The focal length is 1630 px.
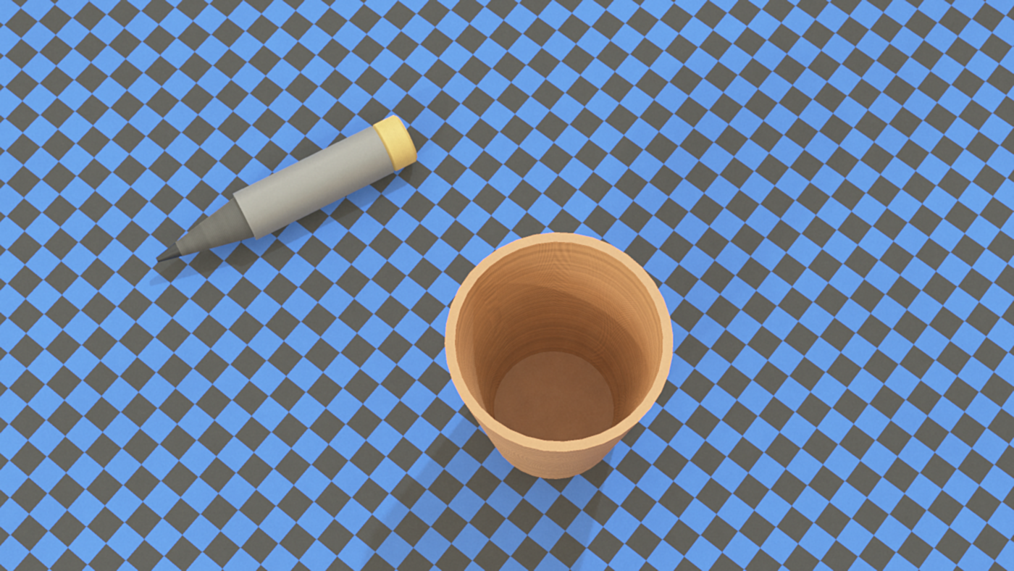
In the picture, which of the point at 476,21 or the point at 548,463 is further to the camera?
the point at 476,21

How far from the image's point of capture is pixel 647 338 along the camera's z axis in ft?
1.671

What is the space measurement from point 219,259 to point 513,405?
0.396 ft

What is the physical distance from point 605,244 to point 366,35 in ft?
0.558

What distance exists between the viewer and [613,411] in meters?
0.570

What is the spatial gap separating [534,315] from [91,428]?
0.163m

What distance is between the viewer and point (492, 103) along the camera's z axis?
612mm

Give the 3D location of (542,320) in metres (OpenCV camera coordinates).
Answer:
(0.012, 0.012, 0.552)

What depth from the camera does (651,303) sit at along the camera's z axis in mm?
496

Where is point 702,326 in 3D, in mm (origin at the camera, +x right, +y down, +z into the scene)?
(70, 15, 584)

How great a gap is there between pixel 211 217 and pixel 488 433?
0.142 metres

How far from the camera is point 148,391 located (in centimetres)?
57.8

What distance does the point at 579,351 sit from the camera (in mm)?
572

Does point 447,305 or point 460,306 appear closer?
point 460,306

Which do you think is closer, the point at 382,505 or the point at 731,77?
the point at 382,505

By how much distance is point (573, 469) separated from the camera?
0.538 metres

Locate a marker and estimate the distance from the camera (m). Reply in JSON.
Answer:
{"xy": [302, 188], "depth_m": 0.583}

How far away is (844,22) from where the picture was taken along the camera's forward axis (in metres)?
0.621
